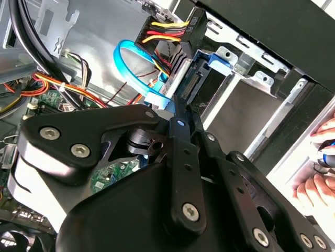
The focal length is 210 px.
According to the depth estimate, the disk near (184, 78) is 0.168 m from the camera.
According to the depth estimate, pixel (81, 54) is 0.293 m from the camera.
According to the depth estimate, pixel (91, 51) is 0.292 m from the camera.
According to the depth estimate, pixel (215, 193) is 0.085 m from the camera.
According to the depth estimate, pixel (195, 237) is 0.061 m from the camera.
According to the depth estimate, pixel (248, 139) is 0.183 m from the camera.
